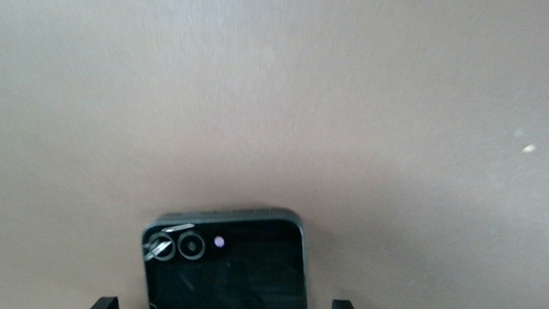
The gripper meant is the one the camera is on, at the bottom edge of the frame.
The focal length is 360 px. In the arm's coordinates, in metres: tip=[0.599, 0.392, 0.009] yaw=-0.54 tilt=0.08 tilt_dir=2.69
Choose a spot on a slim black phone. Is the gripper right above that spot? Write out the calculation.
Slim black phone: at (226, 280)
Spot straight below the gripper: (228, 308)
Offset right in the picture ≈ 0.000 m
Offset up in the picture ≈ 0.015 m
Picture right, in the arm's axes = (cos(yaw), sin(yaw)) = (cos(-0.54), sin(-0.54)) = (0.858, -0.514)
Picture up, in the arm's axes = (-sin(yaw), cos(yaw)) = (0.514, 0.858)
Move = offset right * picture right + offset up * picture up = 0.000 * (0.858, -0.514) + 0.015 * (0.514, 0.858) = (0.008, 0.013) m
Goal = tip + move = (0.599, 0.392) + (0.008, 0.013) = (0.607, 0.405) m
Length of the move = sqrt(0.008^2 + 0.013^2) = 0.015 m
Lined up (within 0.02 m)? 0.015 < 0.02, so yes
